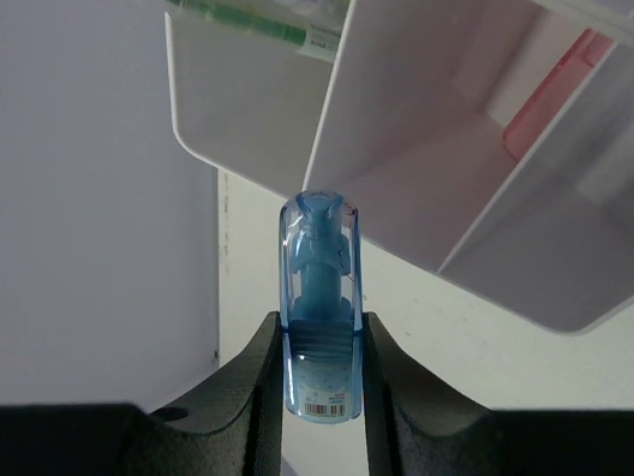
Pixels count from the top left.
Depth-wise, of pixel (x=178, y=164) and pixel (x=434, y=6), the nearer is pixel (x=434, y=6).
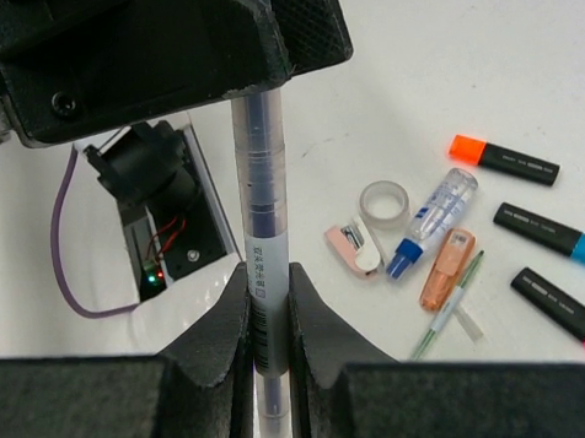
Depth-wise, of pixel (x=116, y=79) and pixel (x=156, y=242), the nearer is pixel (x=116, y=79).
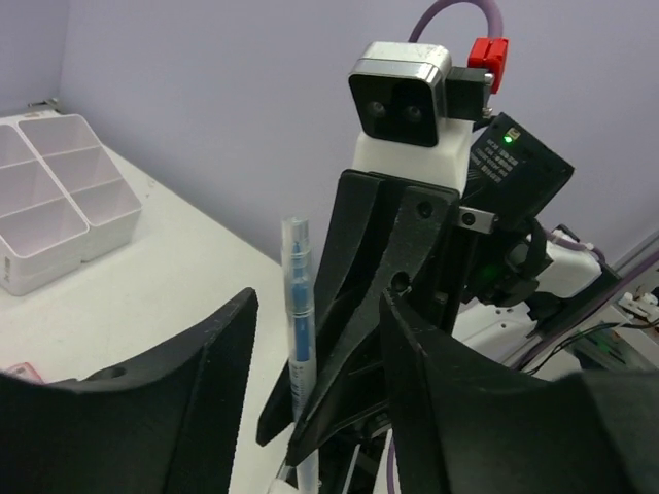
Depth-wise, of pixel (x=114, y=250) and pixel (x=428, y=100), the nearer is pixel (x=428, y=100).
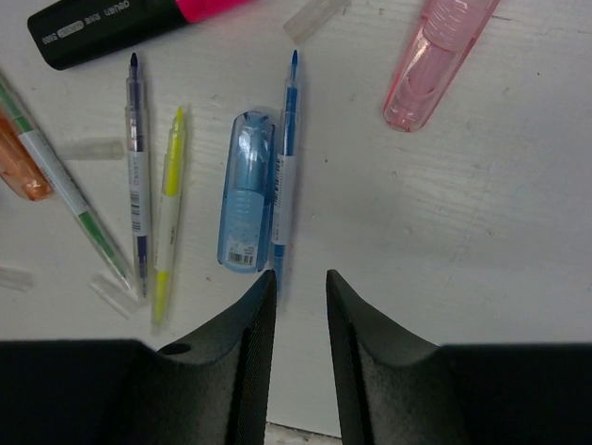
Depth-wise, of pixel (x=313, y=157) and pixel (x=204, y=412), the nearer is pixel (x=204, y=412).
